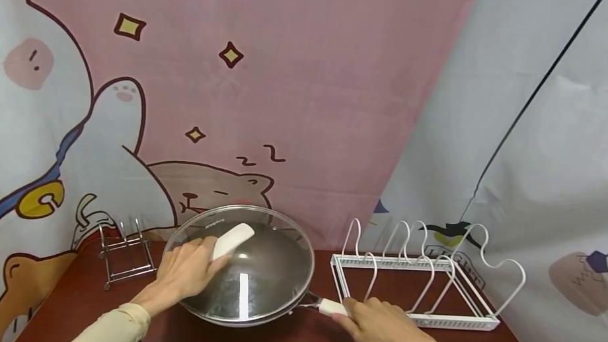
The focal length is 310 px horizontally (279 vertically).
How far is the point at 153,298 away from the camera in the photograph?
1.360 ft

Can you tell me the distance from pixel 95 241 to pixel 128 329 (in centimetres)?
47.9

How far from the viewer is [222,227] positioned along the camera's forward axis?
0.736m

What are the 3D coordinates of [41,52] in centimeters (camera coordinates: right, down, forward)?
(-44.1, -22.4, 47.5)

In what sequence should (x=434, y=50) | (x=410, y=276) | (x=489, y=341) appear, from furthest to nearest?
(x=410, y=276) → (x=489, y=341) → (x=434, y=50)

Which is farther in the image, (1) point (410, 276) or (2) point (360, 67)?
(1) point (410, 276)

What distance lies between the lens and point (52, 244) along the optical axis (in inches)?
23.10

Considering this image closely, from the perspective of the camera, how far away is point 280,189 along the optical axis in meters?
0.723

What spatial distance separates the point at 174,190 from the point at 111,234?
10.85 inches

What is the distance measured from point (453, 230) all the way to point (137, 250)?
793mm

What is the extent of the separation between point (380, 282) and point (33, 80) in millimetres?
915

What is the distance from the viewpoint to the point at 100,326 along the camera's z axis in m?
0.351

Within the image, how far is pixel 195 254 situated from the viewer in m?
0.493

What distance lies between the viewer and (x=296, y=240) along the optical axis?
0.775 m

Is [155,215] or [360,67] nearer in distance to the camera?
[360,67]

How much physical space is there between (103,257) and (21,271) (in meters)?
0.177

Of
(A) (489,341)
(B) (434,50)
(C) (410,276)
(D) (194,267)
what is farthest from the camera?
(C) (410,276)

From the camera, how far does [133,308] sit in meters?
0.386

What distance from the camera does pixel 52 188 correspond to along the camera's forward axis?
0.550 metres

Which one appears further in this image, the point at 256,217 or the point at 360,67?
the point at 256,217

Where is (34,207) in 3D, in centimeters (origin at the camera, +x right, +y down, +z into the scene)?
(-51.7, 7.7, 52.2)

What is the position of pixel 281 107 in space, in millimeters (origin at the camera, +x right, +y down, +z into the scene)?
(-44, -132, 594)

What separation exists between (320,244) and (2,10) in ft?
2.622
